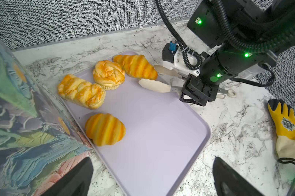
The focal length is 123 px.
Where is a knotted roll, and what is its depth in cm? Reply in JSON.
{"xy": [108, 74], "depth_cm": 33.9}
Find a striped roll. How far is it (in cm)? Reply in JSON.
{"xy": [105, 129], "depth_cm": 26.3}
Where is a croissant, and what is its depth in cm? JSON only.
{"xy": [134, 67], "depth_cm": 37.1}
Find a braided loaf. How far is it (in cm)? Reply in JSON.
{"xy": [81, 92], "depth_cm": 29.2}
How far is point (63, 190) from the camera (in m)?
0.07
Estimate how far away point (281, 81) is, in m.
0.52
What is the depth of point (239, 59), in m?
0.19
